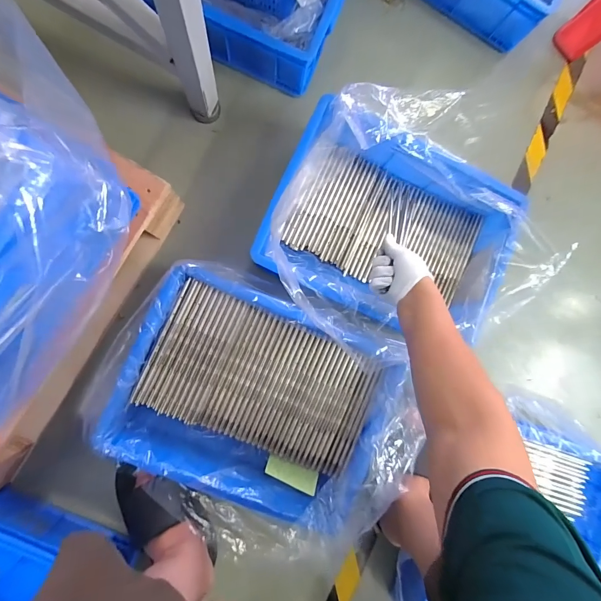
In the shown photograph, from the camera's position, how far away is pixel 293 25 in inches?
22.23

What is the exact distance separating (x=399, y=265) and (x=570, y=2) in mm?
844

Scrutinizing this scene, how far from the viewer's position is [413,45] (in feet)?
2.472

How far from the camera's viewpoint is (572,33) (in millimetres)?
755

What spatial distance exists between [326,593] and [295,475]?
251 mm

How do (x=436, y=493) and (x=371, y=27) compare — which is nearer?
(x=436, y=493)

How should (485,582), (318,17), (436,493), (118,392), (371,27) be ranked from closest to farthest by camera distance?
(485,582)
(436,493)
(118,392)
(318,17)
(371,27)

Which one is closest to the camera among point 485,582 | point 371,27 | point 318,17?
point 485,582

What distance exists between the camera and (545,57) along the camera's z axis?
0.801 m

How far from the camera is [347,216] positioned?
2.129ft

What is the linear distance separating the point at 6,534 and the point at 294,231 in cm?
65.2

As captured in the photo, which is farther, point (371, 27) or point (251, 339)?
point (371, 27)

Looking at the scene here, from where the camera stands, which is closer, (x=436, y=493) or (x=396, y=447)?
(x=436, y=493)

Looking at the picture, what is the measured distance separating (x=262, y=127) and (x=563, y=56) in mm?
725

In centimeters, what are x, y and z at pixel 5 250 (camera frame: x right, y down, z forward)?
(-22.2, -3.8, 25.4)

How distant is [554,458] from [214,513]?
1.895 feet

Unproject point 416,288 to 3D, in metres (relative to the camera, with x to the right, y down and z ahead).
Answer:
(0.166, -0.017, 0.480)

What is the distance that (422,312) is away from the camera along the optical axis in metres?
0.452

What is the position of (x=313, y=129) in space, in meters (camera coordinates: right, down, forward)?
(0.021, -0.280, 0.552)

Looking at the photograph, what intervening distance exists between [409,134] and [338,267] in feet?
0.849

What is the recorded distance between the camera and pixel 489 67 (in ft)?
2.445

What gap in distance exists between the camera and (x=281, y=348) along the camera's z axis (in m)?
0.567

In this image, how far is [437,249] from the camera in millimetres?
681
